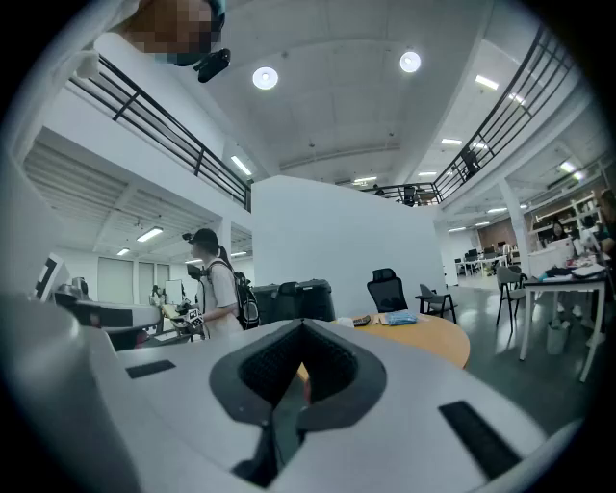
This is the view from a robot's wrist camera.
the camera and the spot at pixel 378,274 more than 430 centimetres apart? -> no
